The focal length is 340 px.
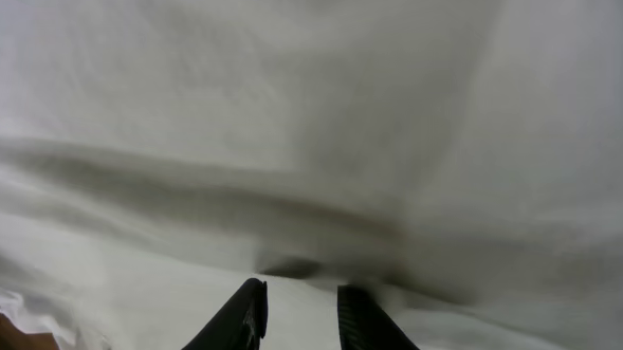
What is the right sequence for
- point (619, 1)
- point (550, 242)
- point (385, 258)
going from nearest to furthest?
point (619, 1) < point (550, 242) < point (385, 258)

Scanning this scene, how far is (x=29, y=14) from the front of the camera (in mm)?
92

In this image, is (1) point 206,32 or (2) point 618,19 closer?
(2) point 618,19

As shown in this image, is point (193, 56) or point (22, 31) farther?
point (22, 31)

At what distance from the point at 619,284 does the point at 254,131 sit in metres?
0.076

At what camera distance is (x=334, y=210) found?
82mm

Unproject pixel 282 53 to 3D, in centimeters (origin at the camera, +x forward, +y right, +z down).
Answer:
(6.5, -0.5, -2.3)

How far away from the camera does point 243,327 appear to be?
6.7cm

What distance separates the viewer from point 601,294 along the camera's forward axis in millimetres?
65

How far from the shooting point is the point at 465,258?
0.240 ft

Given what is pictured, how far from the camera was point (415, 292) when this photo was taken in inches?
3.36

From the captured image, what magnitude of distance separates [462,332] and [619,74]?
0.066m

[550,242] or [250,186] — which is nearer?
[550,242]

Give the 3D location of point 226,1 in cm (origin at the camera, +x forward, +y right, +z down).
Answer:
(6.4, -1.6, -3.3)

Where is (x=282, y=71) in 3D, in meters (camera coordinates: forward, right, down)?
(0.067, -0.006, -0.020)

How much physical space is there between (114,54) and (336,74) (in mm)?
61

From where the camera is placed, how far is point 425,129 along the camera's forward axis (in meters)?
0.061

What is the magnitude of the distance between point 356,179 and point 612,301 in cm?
5.2

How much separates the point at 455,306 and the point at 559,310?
0.79 inches

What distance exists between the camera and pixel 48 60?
0.101m

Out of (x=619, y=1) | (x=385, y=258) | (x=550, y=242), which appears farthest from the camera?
(x=385, y=258)

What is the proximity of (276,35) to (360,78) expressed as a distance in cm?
1.8

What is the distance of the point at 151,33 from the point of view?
76 millimetres
